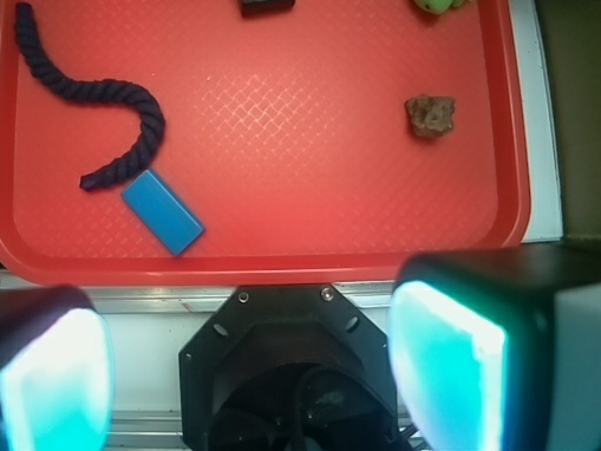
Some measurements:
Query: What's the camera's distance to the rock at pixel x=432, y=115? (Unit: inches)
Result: The rock at pixel x=432, y=115 lies at roughly 11.2 in from the camera.
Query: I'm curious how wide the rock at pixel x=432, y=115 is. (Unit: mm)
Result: A grasp on the rock at pixel x=432, y=115 requires a jaw opening of about 32 mm.
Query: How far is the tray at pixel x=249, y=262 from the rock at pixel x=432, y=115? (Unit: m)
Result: A string stretched from the tray at pixel x=249, y=262 to the rock at pixel x=432, y=115 would measure 0.173 m.
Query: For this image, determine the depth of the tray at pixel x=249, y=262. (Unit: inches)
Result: The distance between the lens and the tray at pixel x=249, y=262 is 11.3 in.
